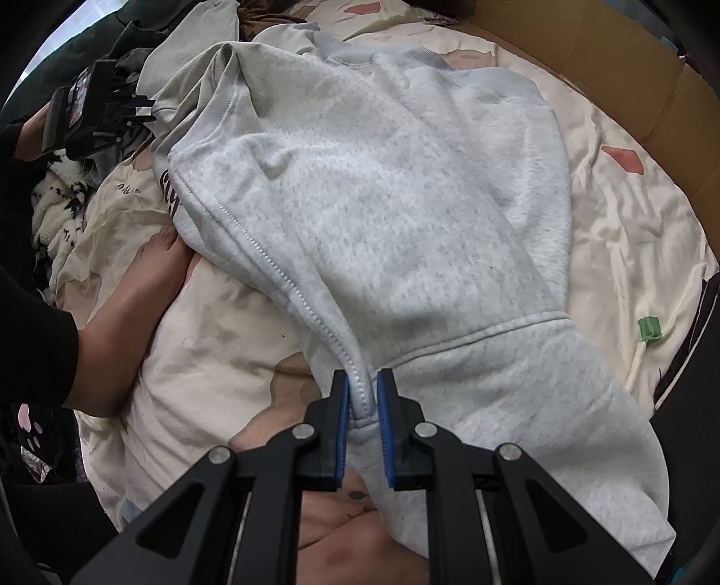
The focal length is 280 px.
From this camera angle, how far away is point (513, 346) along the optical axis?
4.60 inches

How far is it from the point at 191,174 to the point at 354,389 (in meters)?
0.17

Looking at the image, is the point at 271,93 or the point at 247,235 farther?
the point at 271,93

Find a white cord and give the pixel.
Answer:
(636,363)

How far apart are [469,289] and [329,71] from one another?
0.718ft

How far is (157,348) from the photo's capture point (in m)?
0.21

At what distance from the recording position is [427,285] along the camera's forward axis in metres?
0.13

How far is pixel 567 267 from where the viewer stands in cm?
17.4

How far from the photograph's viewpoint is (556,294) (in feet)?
0.55

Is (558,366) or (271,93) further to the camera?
(271,93)

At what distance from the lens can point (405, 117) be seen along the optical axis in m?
0.16

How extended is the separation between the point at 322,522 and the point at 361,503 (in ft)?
0.11

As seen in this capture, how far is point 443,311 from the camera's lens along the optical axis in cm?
12.6

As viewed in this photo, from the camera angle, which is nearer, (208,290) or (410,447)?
(410,447)

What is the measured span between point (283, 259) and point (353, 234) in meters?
0.04

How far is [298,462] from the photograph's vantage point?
0.07 m

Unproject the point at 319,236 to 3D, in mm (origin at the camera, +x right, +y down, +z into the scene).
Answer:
(-25, -40, 155)

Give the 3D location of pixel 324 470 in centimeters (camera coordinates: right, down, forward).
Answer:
(-1.0, 4.4, 6.4)
